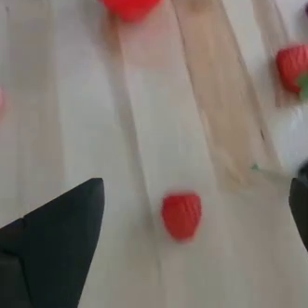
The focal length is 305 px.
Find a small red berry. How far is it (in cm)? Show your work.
Position in the image: (182, 216)
Endpoints: (182, 191), (182, 241)
Size in the image = 241 - 191 = 50 px
Physical size: about 2.8 cm
Depth = focal length * physical size / size in the image = 305 * 2.8 / 50 = 17.1 cm
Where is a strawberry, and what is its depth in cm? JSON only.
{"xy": [301, 66], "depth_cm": 19.8}
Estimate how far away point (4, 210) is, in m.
0.174
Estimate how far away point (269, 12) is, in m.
0.245
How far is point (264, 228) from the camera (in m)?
0.181
